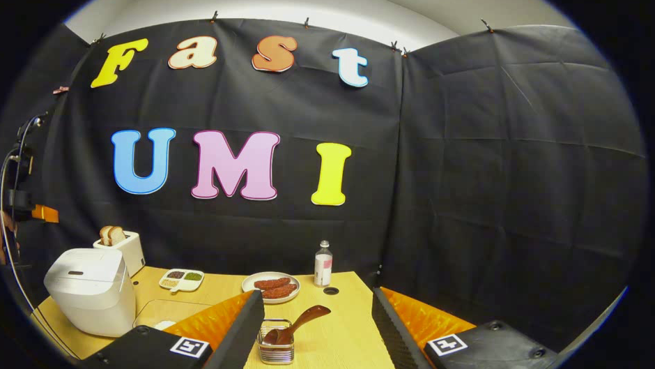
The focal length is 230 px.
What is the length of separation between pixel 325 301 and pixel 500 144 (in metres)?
0.898

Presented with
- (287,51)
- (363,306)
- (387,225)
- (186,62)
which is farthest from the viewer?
(387,225)

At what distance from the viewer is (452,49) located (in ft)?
2.700

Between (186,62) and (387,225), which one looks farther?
(387,225)

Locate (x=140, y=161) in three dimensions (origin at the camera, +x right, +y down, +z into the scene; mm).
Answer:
(-768, -119, 681)

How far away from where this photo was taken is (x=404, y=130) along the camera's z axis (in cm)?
113.0

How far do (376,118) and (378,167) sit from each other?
279 millimetres

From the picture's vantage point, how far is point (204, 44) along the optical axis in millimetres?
702

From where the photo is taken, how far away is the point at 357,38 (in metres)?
1.023

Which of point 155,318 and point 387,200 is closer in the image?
point 155,318

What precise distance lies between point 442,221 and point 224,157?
95.5 centimetres

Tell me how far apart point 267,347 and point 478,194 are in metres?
0.876

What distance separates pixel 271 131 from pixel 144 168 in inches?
22.75

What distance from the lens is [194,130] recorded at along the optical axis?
30.32 inches

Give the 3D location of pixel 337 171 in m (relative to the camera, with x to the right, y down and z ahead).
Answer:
(0.046, -0.068, 1.009)

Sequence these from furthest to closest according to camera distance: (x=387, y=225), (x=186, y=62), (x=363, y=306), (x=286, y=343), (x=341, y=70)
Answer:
(x=387, y=225) → (x=341, y=70) → (x=186, y=62) → (x=363, y=306) → (x=286, y=343)

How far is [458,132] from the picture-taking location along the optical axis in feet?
2.748

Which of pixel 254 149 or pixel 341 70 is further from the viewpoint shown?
pixel 341 70

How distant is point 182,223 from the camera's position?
2.538ft

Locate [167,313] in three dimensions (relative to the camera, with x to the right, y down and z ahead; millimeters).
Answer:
(-457, 416, 414)

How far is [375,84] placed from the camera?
3.525ft

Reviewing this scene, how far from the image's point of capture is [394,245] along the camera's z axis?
1080 mm

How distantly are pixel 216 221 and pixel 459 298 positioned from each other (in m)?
1.064
